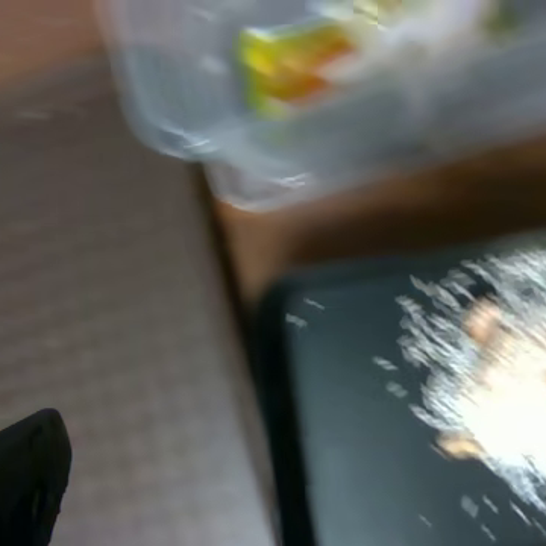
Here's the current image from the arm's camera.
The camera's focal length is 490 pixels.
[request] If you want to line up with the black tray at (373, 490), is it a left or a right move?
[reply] right
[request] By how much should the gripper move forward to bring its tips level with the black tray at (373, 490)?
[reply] approx. 11.3 centimeters
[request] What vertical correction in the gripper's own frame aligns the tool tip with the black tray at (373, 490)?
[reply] 13.8 centimeters down
